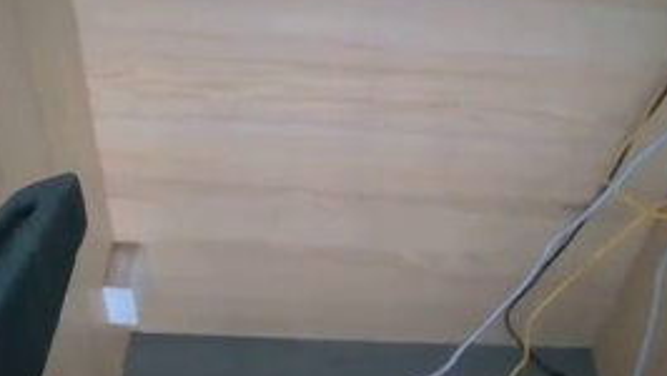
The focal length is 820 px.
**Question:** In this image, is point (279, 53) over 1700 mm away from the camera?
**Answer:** nope

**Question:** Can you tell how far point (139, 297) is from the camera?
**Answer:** about 1156 mm

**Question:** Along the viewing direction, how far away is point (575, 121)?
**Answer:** about 1025 mm

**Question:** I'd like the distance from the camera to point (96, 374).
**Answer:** about 1090 mm

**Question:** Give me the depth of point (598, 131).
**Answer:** about 1038 mm

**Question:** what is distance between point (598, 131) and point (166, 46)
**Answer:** about 530 mm

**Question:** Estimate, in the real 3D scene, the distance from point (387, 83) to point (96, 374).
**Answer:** about 534 mm

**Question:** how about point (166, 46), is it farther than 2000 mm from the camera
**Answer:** nope

